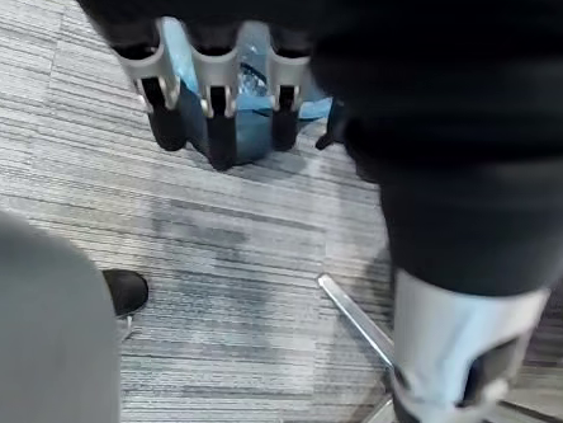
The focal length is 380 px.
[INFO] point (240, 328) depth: 56.9cm.
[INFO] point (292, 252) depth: 62.3cm.
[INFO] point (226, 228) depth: 58.7cm.
